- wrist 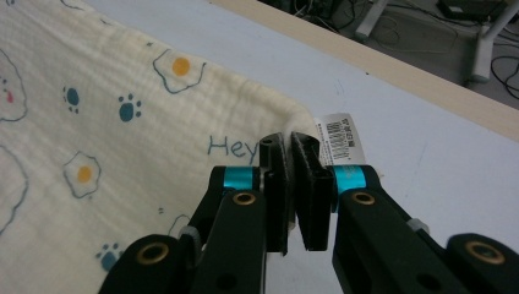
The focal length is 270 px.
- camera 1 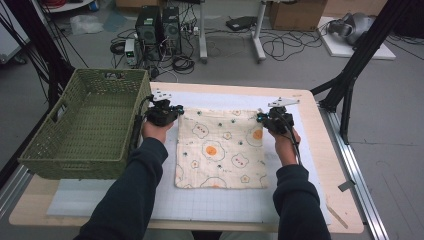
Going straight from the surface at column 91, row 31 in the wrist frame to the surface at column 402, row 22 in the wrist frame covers 181.2 centimetres.
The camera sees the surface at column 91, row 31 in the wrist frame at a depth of 14.3 centimetres.
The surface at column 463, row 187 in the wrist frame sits 18.8 centimetres from the camera.
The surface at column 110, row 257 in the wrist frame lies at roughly 13.6 centimetres from the camera.
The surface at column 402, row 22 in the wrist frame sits 155.0 centimetres from the camera.
